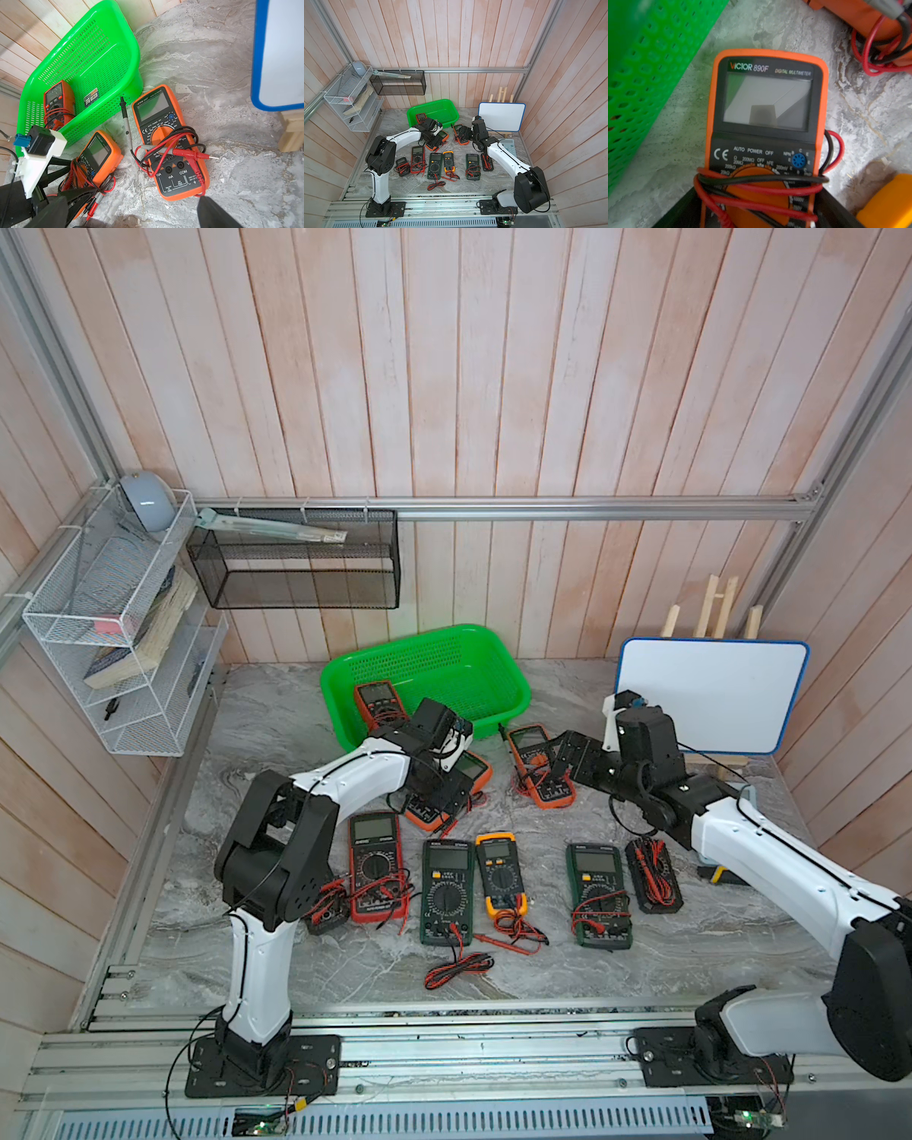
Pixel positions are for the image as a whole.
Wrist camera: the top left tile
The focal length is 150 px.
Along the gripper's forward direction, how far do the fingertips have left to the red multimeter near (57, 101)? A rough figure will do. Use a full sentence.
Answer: Ignoring sideways offset, the red multimeter near (57, 101) is ahead of the fingertips along the gripper's axis by 13 inches.
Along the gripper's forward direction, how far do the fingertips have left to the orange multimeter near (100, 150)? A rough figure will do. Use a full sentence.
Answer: Ignoring sideways offset, the orange multimeter near (100, 150) is ahead of the fingertips along the gripper's axis by 7 inches.
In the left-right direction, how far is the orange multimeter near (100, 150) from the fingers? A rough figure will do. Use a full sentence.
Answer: The lateral offset of the orange multimeter near (100, 150) from the gripper fingertips is 3 inches left.
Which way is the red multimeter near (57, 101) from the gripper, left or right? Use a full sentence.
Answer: From the hand's current position, the red multimeter near (57, 101) is to the left.
